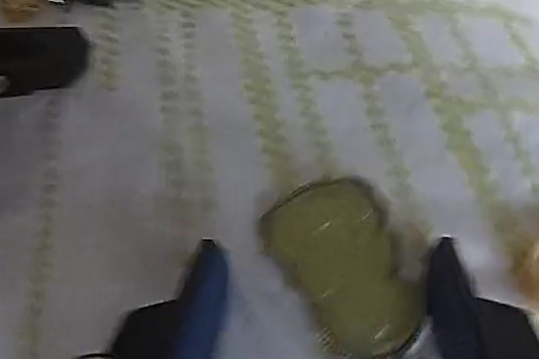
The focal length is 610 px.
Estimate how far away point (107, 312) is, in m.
0.121
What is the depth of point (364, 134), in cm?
14.9
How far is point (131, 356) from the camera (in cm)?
8.2
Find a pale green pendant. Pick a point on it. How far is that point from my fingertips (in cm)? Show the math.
Where the fingertips would meet: at (330, 276), depth ≈ 12.9 cm
Pale green pendant: at (339, 271), depth ≈ 12.1 cm
Forward = object depth - fingertip depth = 12.1 - 12.9 = -0.8 cm
Right of the fingertips ≈ 0.2 cm
Down from the fingertips ≈ -0.3 cm
Distance = sqrt(forward^2 + right^2 + down^2) = sqrt((-0.8)^2 + 0.2^2 + (-0.3)^2) = 0.9 cm
